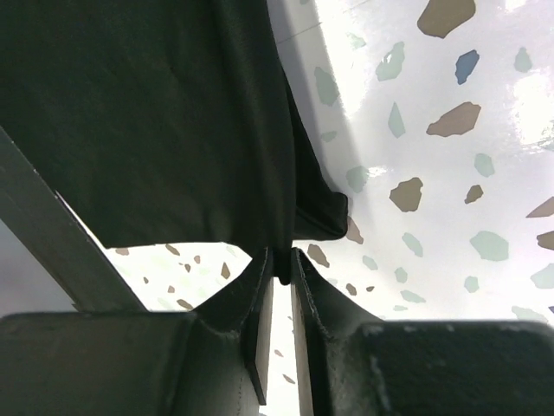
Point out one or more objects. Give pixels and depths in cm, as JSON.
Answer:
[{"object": "cloth", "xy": [156, 113], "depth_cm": 18.9}]

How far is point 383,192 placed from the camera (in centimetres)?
16.9

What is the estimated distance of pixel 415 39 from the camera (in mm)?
127

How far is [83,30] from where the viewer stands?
6.93 inches

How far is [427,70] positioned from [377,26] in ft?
0.084

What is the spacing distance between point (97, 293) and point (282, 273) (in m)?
0.291

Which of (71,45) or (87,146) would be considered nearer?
(71,45)

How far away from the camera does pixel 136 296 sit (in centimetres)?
33.7

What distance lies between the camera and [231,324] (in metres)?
0.070

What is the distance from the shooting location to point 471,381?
3.0 cm

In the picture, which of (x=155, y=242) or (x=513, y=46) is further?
(x=155, y=242)

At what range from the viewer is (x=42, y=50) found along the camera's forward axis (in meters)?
0.194

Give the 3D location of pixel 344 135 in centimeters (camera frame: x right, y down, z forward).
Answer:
(2.9, -3.6, 16.0)

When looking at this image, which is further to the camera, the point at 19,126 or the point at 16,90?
the point at 19,126

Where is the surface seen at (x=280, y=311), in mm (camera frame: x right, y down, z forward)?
(-2, 74, 258)

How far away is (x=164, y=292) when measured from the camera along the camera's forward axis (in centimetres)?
31.0

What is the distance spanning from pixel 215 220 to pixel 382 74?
0.436 ft

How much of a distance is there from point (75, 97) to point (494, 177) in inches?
9.16
